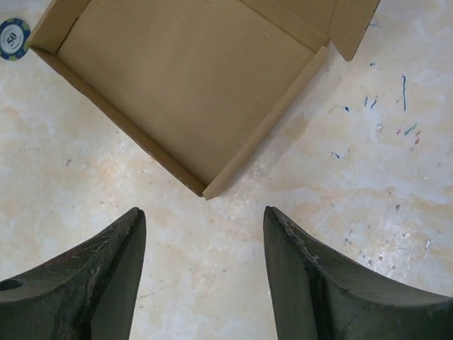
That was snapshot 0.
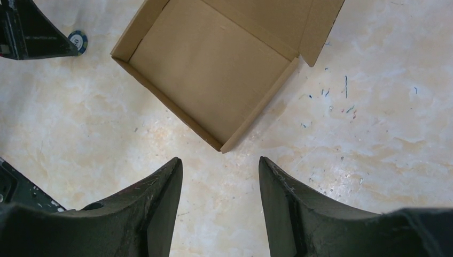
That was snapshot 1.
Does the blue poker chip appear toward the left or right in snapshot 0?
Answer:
left
